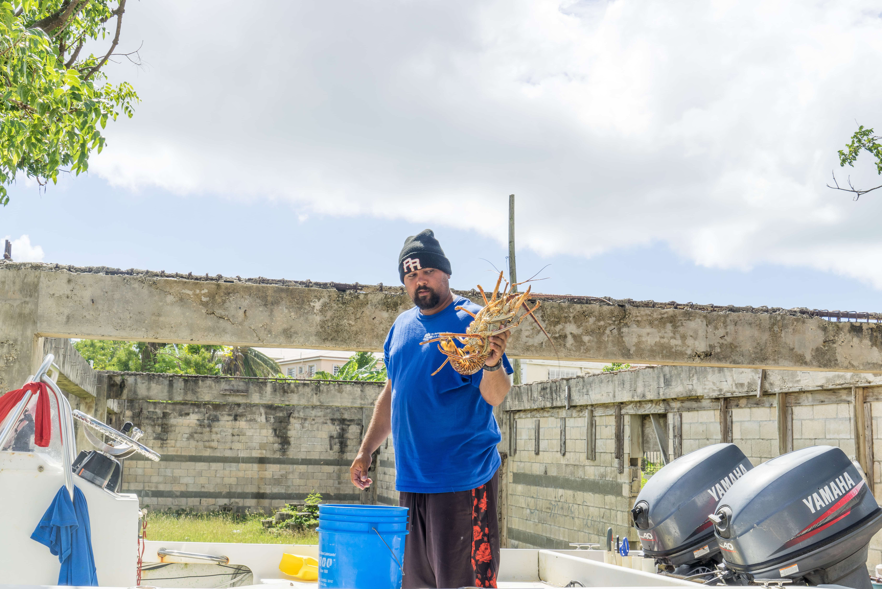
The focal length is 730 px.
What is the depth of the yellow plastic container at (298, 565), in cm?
358.4
